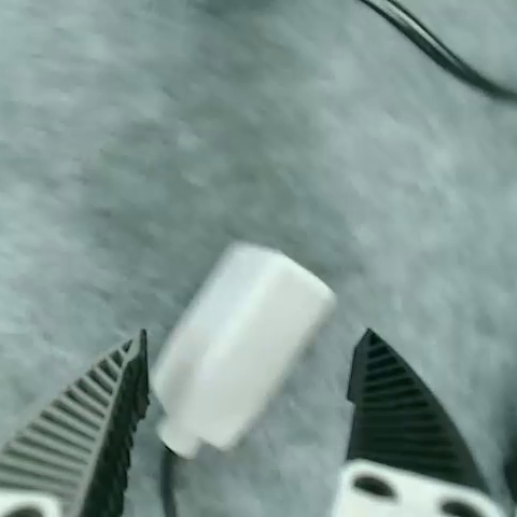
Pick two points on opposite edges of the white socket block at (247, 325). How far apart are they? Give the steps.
True span ≈ 6.0 cm
Edges: (167, 445), (292, 260)
Span in pixels = √((292 - 167)² + (445 - 260)²) = 223 px
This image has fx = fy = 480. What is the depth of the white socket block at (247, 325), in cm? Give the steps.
Depth = focal length · true span / span in pixels = 480 · 6.0 / 223 = 12.9 cm
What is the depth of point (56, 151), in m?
0.13
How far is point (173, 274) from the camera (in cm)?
14.1
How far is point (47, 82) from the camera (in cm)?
13.2
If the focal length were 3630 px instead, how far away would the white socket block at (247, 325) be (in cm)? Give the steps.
Depth = focal length · true span / span in pixels = 3630 · 6.0 / 223 = 97.7 cm
